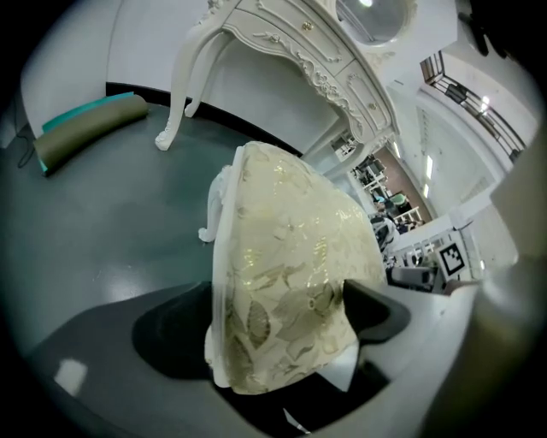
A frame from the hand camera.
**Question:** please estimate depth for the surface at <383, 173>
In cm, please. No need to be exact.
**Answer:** Estimated at 428 centimetres.

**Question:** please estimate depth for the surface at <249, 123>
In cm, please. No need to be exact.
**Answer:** It's 78 centimetres away.

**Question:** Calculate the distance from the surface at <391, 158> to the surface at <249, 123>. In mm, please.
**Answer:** My estimate is 6324 millimetres.

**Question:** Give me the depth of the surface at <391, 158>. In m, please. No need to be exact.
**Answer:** Depth: 4.09 metres.

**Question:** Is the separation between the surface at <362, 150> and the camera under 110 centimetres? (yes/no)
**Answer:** yes

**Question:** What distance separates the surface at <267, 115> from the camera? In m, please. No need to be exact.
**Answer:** The camera is 0.75 metres from the surface at <267, 115>.

